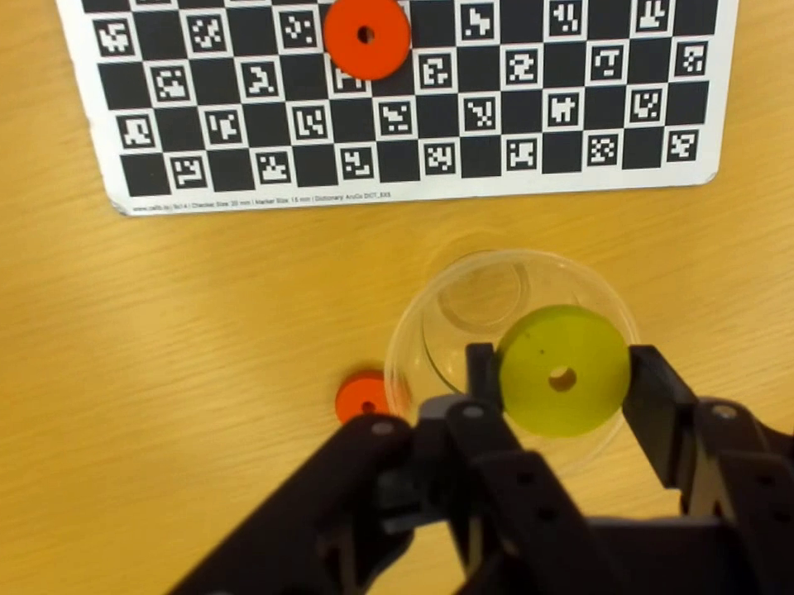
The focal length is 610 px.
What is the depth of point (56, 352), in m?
0.322
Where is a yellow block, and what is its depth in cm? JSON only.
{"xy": [570, 346], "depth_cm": 16.1}
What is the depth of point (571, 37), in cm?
27.7
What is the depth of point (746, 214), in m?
0.320
